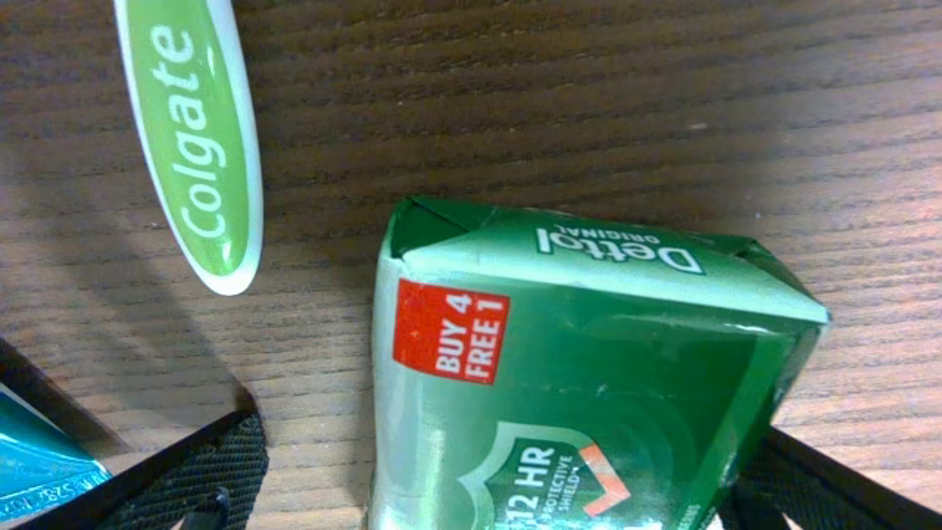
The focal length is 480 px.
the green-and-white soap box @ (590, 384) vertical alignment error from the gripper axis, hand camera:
3.5 centimeters up
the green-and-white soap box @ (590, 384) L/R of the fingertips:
right
